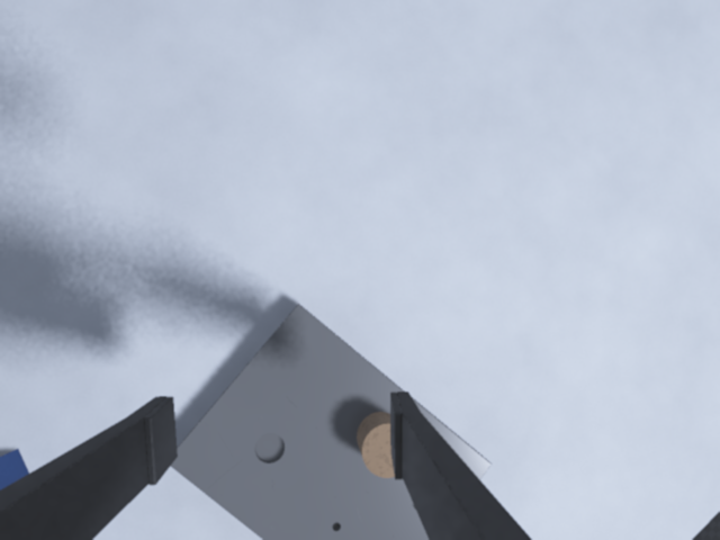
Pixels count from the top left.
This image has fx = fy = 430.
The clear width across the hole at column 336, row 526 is 0.4cm.
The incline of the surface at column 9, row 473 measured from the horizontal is 51 degrees.
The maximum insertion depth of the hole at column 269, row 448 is 0.3cm.
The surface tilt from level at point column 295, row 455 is 0 degrees.
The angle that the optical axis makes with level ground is 82 degrees.
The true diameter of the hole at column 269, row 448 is 1.5cm.
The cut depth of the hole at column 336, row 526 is 0.4cm.
